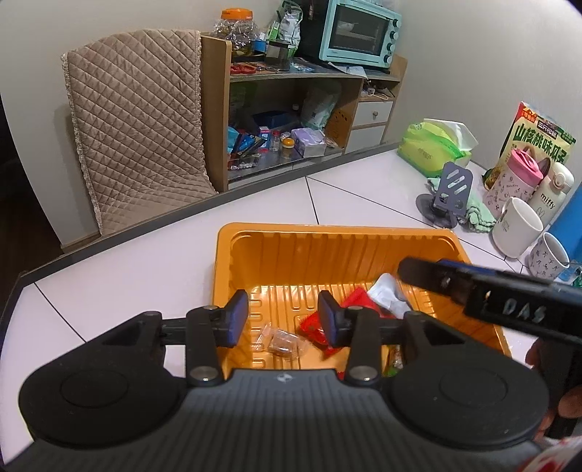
farther item, the orange tray at <327, 236> vs the surface at <354, 348> - the orange tray at <327, 236>
depth of the surface at <330, 110> - 110.3 cm
the counter at <146, 269> depth (from camera) - 28.1 cm
